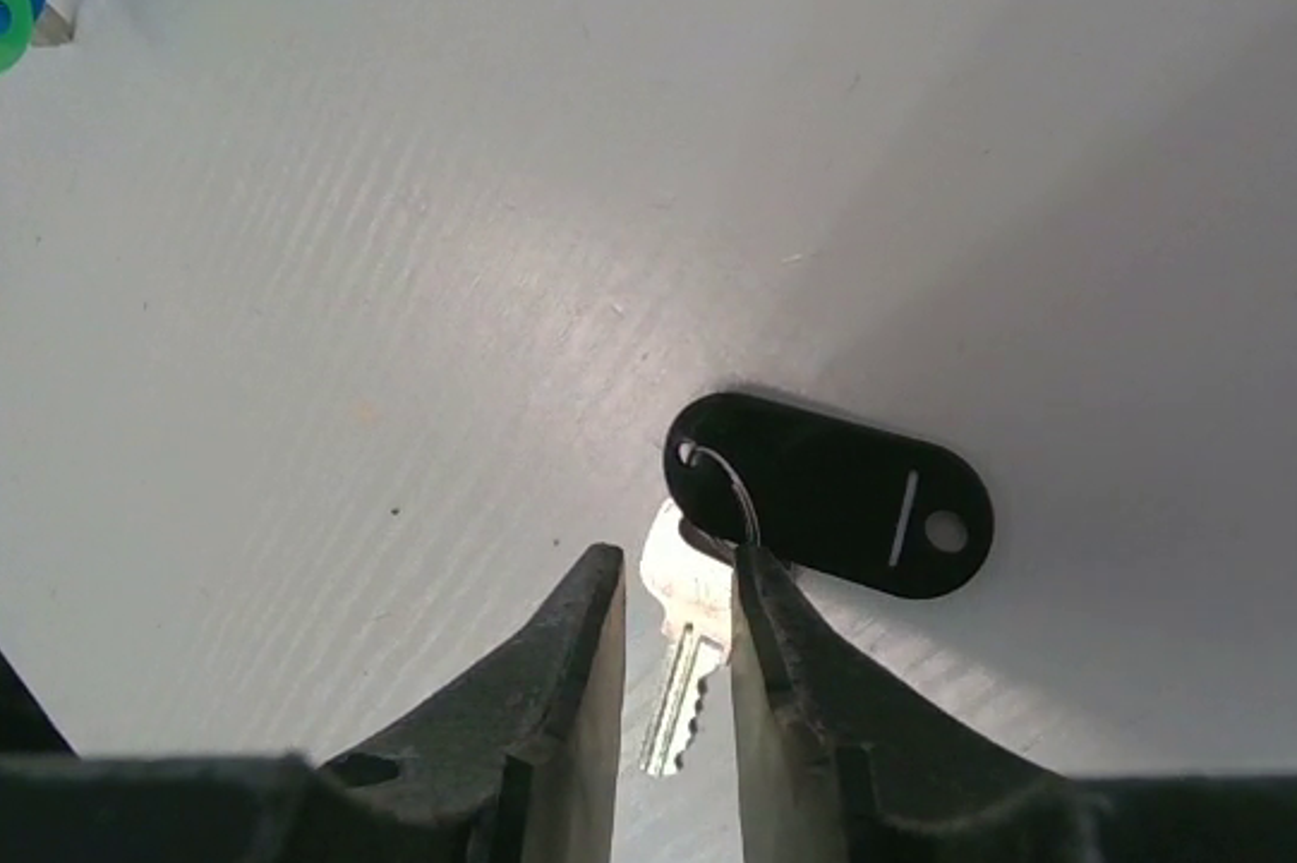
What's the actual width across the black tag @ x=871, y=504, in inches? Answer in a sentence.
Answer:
The real-world width of the black tag @ x=871, y=504 is close to 0.9 inches.
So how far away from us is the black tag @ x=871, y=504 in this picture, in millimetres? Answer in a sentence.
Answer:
The z-distance from the camera to the black tag @ x=871, y=504 is 139 millimetres.
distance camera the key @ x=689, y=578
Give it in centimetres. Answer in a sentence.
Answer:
The z-distance from the camera to the key @ x=689, y=578 is 15.9 centimetres.
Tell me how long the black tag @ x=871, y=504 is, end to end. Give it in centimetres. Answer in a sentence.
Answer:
The estimate for the length of the black tag @ x=871, y=504 is 4.8 centimetres.
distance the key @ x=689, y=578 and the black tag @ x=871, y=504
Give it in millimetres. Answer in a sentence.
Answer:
A straight line from the key @ x=689, y=578 to the black tag @ x=871, y=504 would be 34 millimetres long.
